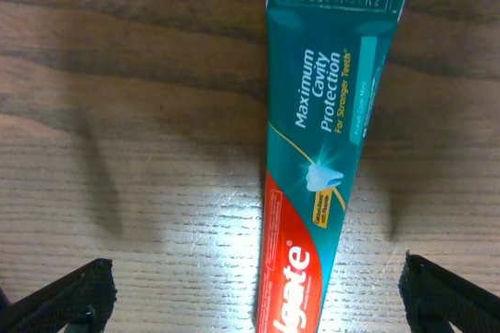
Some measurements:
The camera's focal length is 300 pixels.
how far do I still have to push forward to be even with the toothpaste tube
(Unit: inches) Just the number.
0.4
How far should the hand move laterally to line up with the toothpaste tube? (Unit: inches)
0.8 right
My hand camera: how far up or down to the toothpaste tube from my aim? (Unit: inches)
2.7 up
